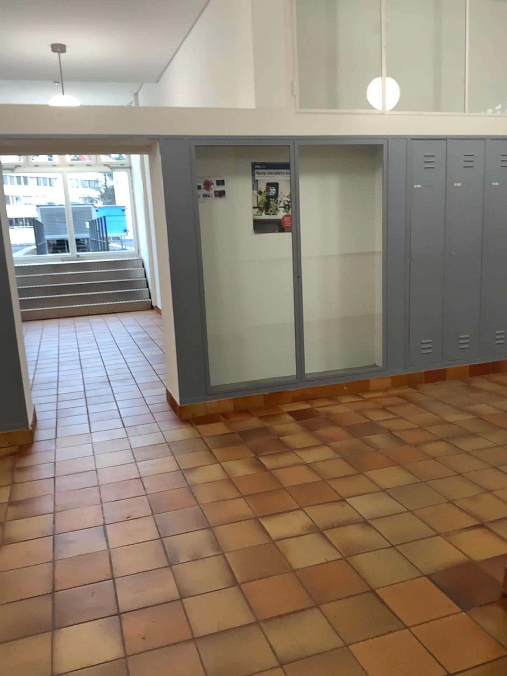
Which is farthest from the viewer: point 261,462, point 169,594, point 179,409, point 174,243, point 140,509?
point 179,409

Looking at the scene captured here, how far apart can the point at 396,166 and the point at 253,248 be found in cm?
144

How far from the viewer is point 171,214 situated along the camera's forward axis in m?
4.27

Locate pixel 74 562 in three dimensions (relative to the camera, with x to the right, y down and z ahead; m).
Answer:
(-0.82, 1.07, 2.59)

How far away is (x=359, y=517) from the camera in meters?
2.87

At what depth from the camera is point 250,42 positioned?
4.26 m

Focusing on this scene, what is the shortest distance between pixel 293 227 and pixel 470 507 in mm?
2545

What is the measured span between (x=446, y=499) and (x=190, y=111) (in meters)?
3.23

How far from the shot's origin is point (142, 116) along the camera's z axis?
13.5 ft

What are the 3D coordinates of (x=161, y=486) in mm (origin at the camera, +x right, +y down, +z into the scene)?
(-542, 923, 3334)

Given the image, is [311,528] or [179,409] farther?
[179,409]

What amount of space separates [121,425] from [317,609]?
2.55 meters

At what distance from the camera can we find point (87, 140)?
403 centimetres

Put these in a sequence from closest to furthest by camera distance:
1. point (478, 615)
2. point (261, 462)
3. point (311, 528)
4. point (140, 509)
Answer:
point (478, 615) < point (311, 528) < point (140, 509) < point (261, 462)

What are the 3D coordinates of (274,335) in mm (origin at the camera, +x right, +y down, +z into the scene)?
(197, 43, 4973)

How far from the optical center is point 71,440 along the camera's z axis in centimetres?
411

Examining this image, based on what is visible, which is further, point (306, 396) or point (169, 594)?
point (306, 396)

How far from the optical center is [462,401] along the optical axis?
4555 millimetres

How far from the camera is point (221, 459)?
3.69 m

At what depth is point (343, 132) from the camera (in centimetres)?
457

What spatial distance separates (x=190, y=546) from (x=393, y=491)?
1.18 m

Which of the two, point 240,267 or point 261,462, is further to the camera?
point 240,267

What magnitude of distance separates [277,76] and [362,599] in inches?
146
